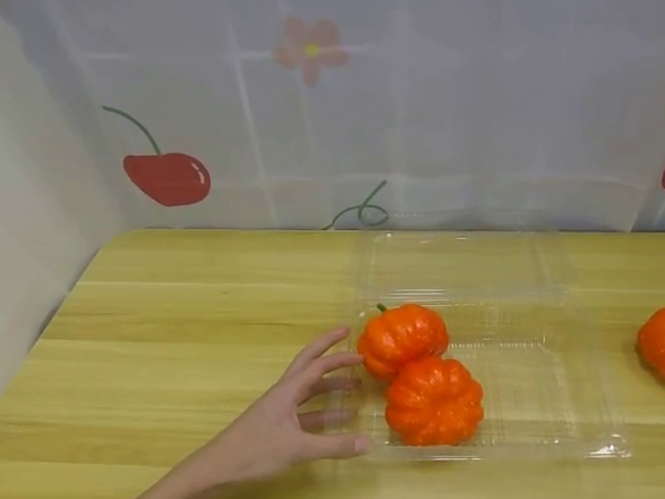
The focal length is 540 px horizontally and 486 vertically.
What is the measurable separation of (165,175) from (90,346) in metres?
0.227

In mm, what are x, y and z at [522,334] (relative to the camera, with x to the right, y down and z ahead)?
(186, 92, 511)

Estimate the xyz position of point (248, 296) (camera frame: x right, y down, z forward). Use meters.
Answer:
(-0.093, 0.059, 0.618)

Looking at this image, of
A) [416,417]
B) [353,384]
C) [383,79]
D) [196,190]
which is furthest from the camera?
[196,190]

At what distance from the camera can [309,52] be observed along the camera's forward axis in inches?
20.83

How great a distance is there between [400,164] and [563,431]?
35.3cm

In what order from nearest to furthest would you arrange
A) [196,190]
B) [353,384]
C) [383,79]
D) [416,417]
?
[416,417]
[353,384]
[383,79]
[196,190]

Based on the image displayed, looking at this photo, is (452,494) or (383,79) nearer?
(452,494)

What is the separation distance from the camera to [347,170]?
0.627 metres

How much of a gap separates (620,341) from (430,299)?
19.3cm

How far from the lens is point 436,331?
17.96 inches

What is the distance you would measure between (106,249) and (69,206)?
0.078 meters

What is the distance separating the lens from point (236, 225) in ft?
2.311

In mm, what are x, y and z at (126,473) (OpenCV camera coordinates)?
(-169, 206, 461)

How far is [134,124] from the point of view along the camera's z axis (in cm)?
61.4

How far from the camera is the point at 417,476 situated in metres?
0.431

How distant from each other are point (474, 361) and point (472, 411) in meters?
0.091

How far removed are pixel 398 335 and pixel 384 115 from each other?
10.52 inches

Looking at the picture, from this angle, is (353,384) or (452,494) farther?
(353,384)

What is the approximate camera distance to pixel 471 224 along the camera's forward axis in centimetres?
64.7

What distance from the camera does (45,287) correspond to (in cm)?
62.2

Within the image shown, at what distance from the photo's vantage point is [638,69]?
488mm
